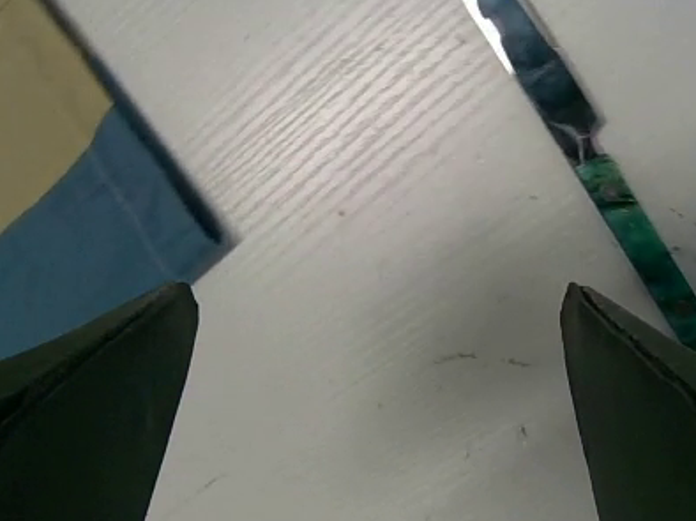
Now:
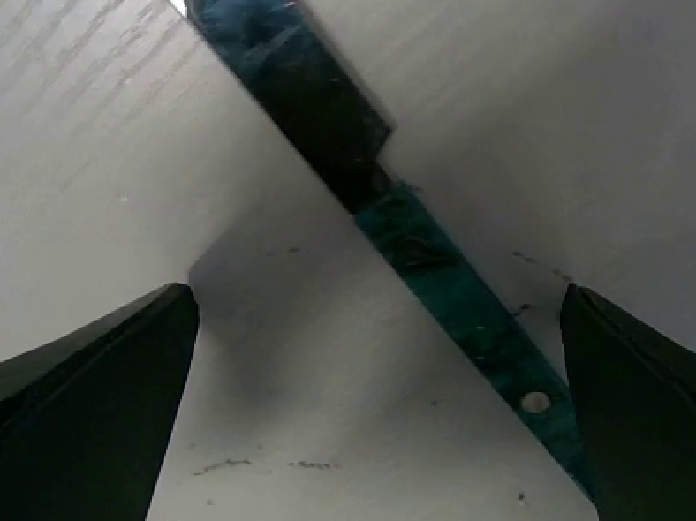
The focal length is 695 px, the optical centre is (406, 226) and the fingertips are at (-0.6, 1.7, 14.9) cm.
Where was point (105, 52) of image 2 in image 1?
[447, 71]
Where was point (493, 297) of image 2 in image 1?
[656, 234]
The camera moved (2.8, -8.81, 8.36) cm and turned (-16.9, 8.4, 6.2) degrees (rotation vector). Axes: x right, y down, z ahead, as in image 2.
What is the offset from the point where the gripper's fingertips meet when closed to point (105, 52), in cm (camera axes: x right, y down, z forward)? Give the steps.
Same point in image 1: (447, 71)
Lens distortion: small
Without the rotation = (447, 71) rotated by (16.9, -8.4, -6.2) degrees = (312, -166)
Disparity in y = -166 - 52 = -218 px
Pixels from centre = -166 - 226 = -392 px
Depth = (focal length × move down - pixels from centre × move ahead) / disparity = (695 × (-8.81) - (-392) × 8.36) / (-218) = (-6122.95 - (-3277.12)) / (-218) = -2845.83 / (-218) = 13.1 cm
Right of the camera = (x - centre x) × depth / focal length = (105 - 406) × 13.1 / 695 = -5.7 cm
Down from the camera = (y - centre y) × depth / focal length = (52 - 226) × 13.1 / 695 = -3.3 cm
From the fingertips = (right, down, depth) - fingertips = (-5.7, -3.3, 13.1) - (-0.6, 1.7, 14.9) = (-5.1, -5.0, -1.8) cm
Between the fingers? no
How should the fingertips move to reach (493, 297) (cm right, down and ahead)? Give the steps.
Same point in image 1: (656, 234)
Lens distortion: small
Without the rotation = (656, 234) rotated by (16.9, -8.4, -6.2) degrees = (542, 5)
Disparity in y = 5 - 297 = -292 px
Pixels from centre = 5 - 226 = -221 px
Depth = (focal length × move down - pixels from centre × move ahead) / disparity = (695 × (-8.81) - (-221) × 8.36) / (-292) = (-6122.95 - (-1847.56)) / (-292) = -4275.39 / (-292) = 14.6 cm
Right of the camera = (x - centre x) × depth / focal length = (493 - 406) × 14.6 / 695 = 1.8 cm
Down from the camera = (y - centre y) × depth / focal length = (297 - 226) × 14.6 / 695 = 1.5 cm
From the fingertips = (right, down, depth) - fingertips = (1.8, 1.5, 14.6) - (-0.6, 1.7, 14.9) = (2.4, -0.2, -0.3) cm
Between the fingers? maybe
